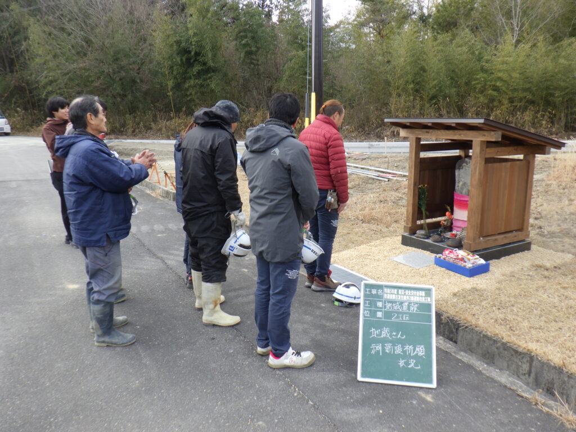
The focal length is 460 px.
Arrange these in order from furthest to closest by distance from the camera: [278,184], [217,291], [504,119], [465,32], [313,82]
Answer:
[465,32] > [504,119] > [313,82] > [217,291] > [278,184]

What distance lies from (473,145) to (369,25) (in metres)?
19.0

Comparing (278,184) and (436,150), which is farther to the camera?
(436,150)

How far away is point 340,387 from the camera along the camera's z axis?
8.62 ft

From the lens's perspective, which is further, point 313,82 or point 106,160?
point 313,82

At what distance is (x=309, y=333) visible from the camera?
3297 mm

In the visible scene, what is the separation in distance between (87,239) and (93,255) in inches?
4.9

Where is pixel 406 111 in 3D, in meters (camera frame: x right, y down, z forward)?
(3.61, -3.19, 13.96)

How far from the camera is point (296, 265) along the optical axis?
8.93 ft

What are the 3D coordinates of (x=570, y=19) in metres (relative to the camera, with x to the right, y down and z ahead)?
(9.98, -6.94, 16.23)

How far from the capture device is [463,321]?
3135mm

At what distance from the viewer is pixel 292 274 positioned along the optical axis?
8.87 feet

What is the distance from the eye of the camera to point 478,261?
4.09 m

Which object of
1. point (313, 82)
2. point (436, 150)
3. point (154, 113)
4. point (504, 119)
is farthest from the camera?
point (154, 113)

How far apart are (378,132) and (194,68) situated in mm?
7526

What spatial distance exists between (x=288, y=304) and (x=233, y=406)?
646 mm

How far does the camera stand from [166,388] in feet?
8.63

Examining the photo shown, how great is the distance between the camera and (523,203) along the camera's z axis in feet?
15.5

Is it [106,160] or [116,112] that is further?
[116,112]

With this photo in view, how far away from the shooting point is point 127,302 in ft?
12.7

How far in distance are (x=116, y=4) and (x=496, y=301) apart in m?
20.5

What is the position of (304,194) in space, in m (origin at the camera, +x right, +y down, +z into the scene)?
(0.09, -0.12, 2.61)

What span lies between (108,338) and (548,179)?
7.02m
